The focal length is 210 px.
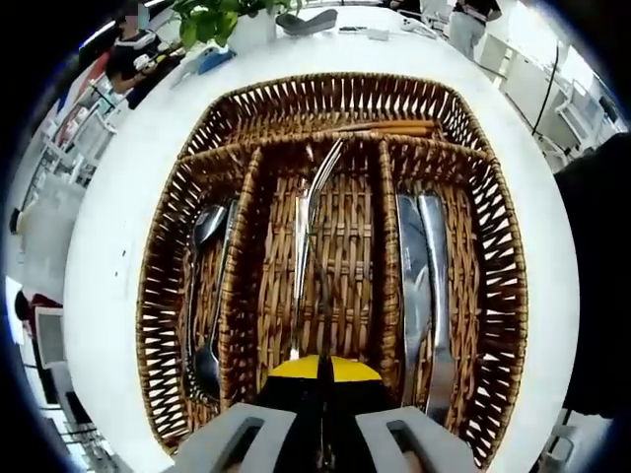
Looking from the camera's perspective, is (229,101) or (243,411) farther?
(229,101)

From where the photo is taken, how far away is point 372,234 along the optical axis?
5.53 inches

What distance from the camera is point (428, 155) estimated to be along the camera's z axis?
0.390 ft

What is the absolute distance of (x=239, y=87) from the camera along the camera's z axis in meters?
0.242

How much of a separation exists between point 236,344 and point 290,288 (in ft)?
0.173

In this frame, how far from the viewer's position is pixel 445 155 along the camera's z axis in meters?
0.115

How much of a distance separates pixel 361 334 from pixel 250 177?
12.2 centimetres

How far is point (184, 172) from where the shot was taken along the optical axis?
13.9 centimetres

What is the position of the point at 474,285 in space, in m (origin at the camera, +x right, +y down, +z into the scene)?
(0.109, 0.022, 0.124)

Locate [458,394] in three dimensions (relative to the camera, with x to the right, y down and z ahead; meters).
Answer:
(0.097, 0.103, 0.104)

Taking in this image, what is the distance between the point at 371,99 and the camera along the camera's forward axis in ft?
0.533

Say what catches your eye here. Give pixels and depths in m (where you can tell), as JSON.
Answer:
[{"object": "tray", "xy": [158, 296], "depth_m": 0.122}, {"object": "fork", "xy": [302, 227]}]

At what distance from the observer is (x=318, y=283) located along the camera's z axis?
137 mm

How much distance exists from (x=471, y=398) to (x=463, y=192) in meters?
0.166

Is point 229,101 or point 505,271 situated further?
point 229,101

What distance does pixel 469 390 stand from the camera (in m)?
0.102

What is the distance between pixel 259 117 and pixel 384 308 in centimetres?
22.8
